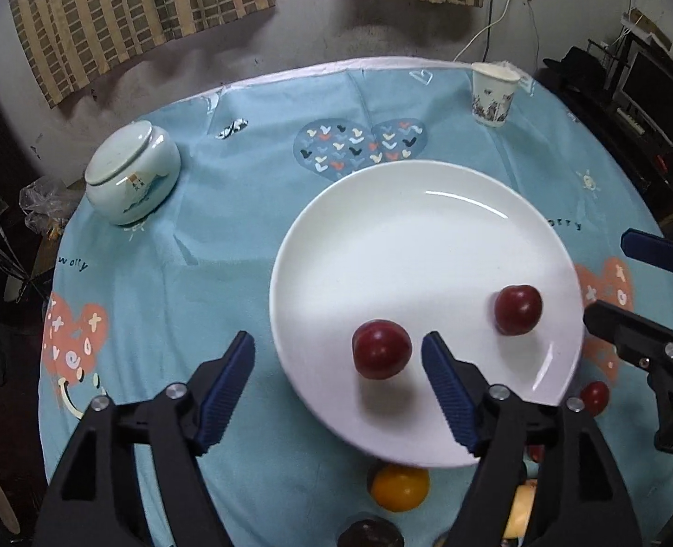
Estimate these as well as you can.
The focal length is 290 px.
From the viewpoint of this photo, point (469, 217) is 0.245 meters away.
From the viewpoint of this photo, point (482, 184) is 0.240 meters away.
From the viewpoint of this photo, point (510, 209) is 0.231 meters away.
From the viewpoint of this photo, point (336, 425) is 0.156 meters away.
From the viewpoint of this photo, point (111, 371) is 0.198 meters away.
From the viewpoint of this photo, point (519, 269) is 0.220 meters away.
